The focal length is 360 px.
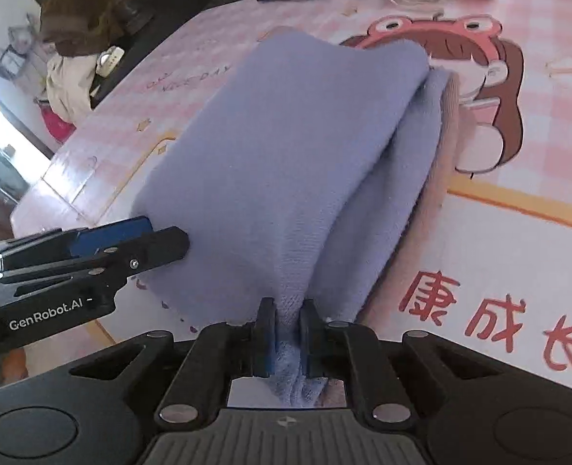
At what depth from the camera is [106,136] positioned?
18.68 inches

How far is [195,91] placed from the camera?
0.414 meters

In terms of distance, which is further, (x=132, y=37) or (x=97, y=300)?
(x=132, y=37)

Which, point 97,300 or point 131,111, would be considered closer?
point 97,300

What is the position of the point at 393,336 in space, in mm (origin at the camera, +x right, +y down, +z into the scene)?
(53, 51, 167)

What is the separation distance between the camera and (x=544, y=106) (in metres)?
0.192

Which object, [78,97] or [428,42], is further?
[78,97]

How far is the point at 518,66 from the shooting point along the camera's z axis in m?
0.221

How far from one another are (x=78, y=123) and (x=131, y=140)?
434 millimetres

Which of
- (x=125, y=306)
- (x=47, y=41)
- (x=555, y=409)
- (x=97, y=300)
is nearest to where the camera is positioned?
(x=555, y=409)

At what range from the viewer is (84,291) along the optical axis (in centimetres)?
12.6

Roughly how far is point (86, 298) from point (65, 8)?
77.2cm

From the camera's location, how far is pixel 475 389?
0.059 metres

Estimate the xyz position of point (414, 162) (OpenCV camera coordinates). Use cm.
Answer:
(6.2, -3.3, 16.5)

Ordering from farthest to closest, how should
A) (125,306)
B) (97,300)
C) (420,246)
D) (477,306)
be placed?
(125,306)
(420,246)
(477,306)
(97,300)

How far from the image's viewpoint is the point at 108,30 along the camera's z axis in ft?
2.006

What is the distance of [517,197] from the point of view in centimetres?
17.2

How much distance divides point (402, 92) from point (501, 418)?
0.167m

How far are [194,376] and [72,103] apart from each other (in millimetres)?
830

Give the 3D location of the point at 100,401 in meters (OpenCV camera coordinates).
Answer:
(-0.034, 0.032, 0.056)

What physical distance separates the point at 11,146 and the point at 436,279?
136.75 inches

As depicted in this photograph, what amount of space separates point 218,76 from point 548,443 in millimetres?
453

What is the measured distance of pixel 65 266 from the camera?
138 mm
